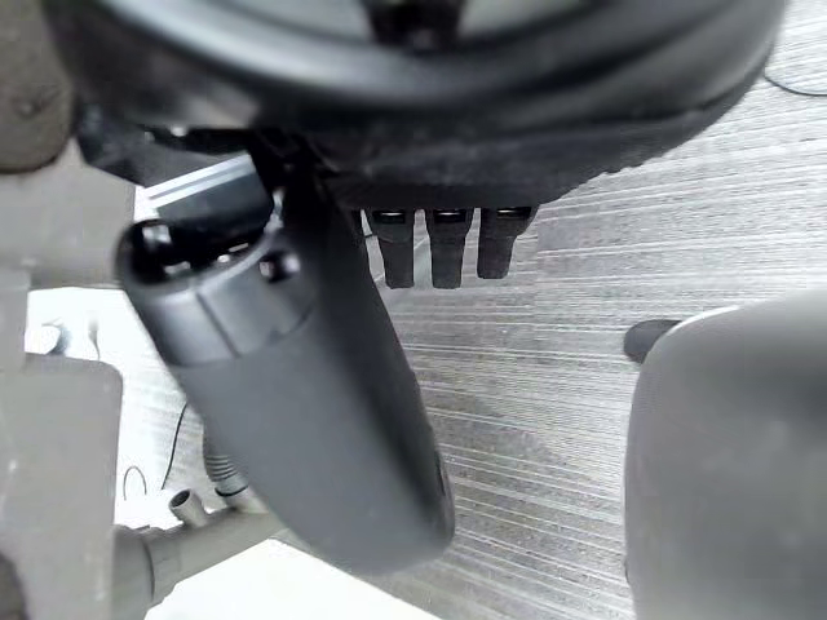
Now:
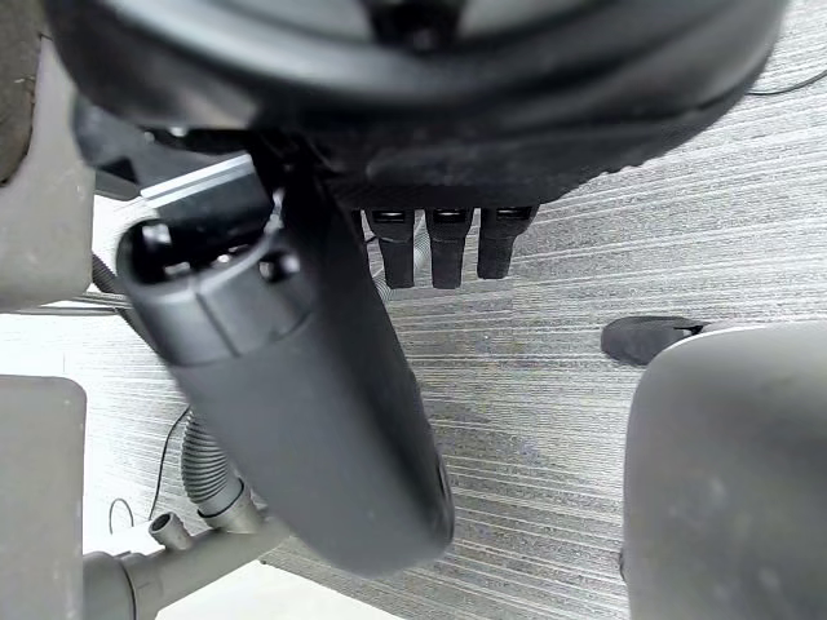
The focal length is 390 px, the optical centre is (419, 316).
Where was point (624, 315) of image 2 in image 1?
[650, 318]
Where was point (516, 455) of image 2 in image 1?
[527, 451]
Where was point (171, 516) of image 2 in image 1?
[190, 493]
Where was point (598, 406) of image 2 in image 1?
[616, 408]
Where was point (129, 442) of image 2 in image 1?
[146, 413]
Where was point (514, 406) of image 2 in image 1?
[529, 402]
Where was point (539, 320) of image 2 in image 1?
[561, 318]
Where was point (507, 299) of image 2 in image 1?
[529, 294]
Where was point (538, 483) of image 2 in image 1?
[548, 481]
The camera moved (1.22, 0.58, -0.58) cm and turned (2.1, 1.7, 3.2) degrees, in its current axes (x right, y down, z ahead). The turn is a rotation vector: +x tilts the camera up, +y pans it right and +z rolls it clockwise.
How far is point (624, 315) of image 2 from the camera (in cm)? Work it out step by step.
Match in image 1: (650, 318)
Lens distortion: small
Corrected for the turn = (650, 318) rotated by (-2.1, -1.7, -3.2) degrees = (635, 320)
Shift in x = 635 − 624 = 11 px
Pixels from centre = 635 − 419 = 216 px
Depth = (focal length × move right − pixels from centre × move ahead) ÷ shift = (390 × 1.22 − 216 × (-0.58)) ÷ 11 = (475.8 − (-125.28)) ÷ 11 = 601.08 ÷ 11 = 54.6 cm
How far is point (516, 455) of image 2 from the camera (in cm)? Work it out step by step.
Match in image 1: (527, 451)
Lens distortion: small
Corrected for the turn = (527, 451) rotated by (-2.1, -1.7, -3.2) degrees = (524, 460)
Shift in x = 524 − 516 = 8 px, too small to triangulate
Depth by eye ≈ 62.0 cm
